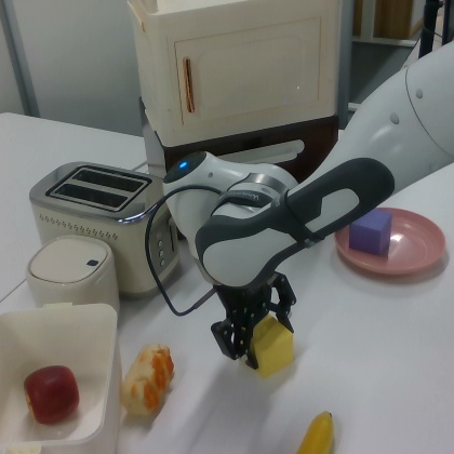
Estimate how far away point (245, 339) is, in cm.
96.5
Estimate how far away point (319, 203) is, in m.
0.68
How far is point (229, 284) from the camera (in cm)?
77.2
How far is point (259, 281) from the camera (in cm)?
76.8
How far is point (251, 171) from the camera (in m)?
0.83
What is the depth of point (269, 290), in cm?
98.1
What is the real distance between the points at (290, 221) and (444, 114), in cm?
18.8
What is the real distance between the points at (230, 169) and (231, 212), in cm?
8.4
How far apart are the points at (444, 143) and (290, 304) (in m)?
0.45
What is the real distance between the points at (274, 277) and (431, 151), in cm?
40.7
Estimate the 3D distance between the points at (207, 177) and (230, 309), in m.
0.22
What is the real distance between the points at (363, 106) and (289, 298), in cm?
40.8
